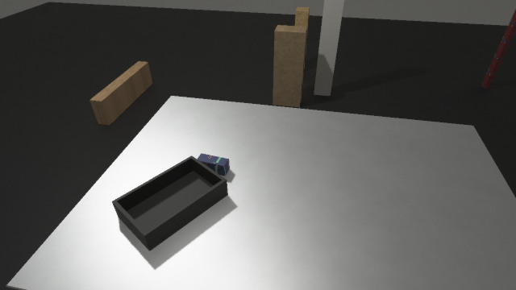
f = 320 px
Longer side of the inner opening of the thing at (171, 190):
19.7cm
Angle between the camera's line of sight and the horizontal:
37 deg
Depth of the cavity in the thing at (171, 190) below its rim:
4.1cm
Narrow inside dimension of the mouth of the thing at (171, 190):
11.5cm
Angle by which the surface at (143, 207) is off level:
1 deg
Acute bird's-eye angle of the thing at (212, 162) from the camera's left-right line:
18 deg
